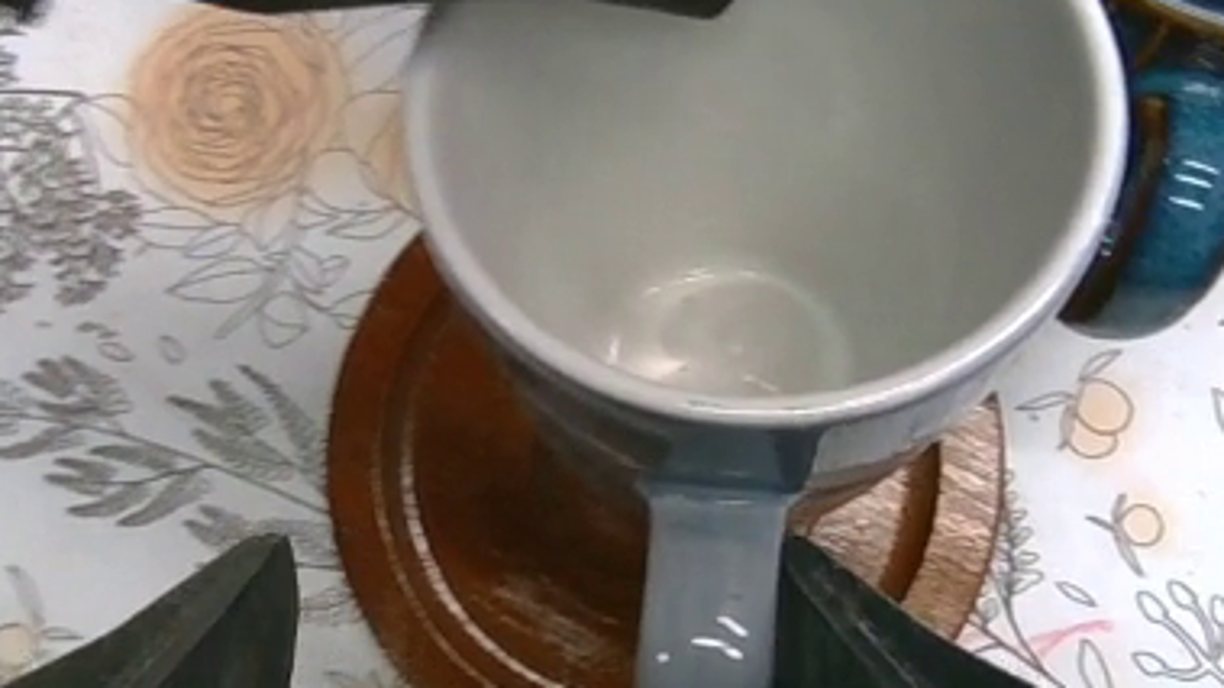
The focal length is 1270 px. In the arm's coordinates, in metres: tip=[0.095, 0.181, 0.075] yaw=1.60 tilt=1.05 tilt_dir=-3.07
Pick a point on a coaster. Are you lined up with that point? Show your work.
Coaster: pixel (495, 570)
Where the gripper would land if it went straight down: (559, 584)
Gap right in the image ≈ -0.010 m
Gap up in the image ≈ 0.002 m
Image right, in the arm's axes = (cos(yaw), sin(yaw)) = (cos(1.60), sin(1.60)) = (-0.029, 1.000)
Image up, in the arm's axes = (-sin(yaw), cos(yaw)) = (-1.000, -0.029)
Move = gap right · image right + gap up · image up = -0.010 · (-0.029, 1.000) + 0.002 · (-1.000, -0.029) = (-0.002, -0.010) m
Target = tip + move = (0.095, 0.181) + (-0.002, -0.010) = (0.093, 0.171) m
Distance to move = √((-0.002)² + (-0.010)²) = 0.010 m
Lined up (within 0.02 m)? 0.010 < 0.02, so yes
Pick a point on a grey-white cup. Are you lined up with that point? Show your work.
Grey-white cup: pixel (754, 243)
Where the gripper would land if it went straight down: (559, 584)
Gap right in the image ≈ 0.029 m
Gap up in the image ≈ 0.044 m
Image right, in the arm's axes = (cos(yaw), sin(yaw)) = (cos(1.60), sin(1.60)) = (-0.029, 1.000)
Image up, in the arm's axes = (-sin(yaw), cos(yaw)) = (-1.000, -0.029)
Move = gap right · image right + gap up · image up = 0.029 · (-0.029, 1.000) + 0.044 · (-1.000, -0.029) = (-0.045, 0.028) m
Target = tip + move = (0.095, 0.181) + (-0.045, 0.028) = (0.050, 0.209) m
Distance to move = √((-0.045)² + 0.028²) = 0.053 m
Lined up (within 0.02 m)? 0.053 ≥ 0.02, so no
